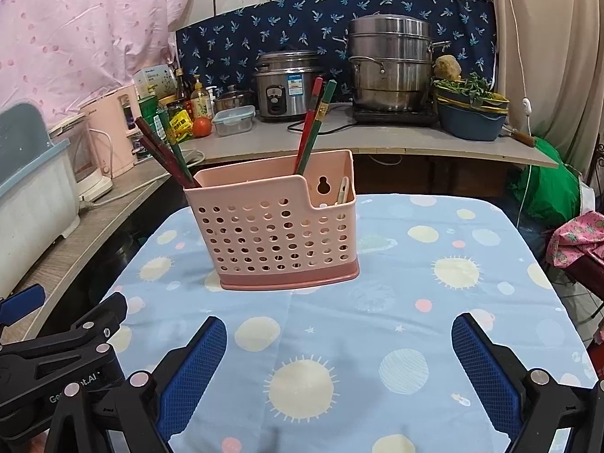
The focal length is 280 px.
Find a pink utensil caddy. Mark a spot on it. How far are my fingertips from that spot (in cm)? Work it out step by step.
Where the fingertips would meet: at (342, 318), depth: about 12.9 cm
Pink utensil caddy: at (277, 227), depth: about 29.7 cm
Ahead = object depth - fingertip depth = 29.7 - 12.9 = 16.8 cm
Right of the fingertips: about -6.8 cm
Down from the fingertips: about -5.1 cm
Total distance = sqrt(ahead^2 + right^2 + down^2) = sqrt(16.8^2 + (-6.8)^2 + (-5.1)^2) = 18.8 cm
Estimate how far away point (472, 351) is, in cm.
9.0
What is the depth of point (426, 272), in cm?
35.3
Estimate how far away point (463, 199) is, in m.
0.508
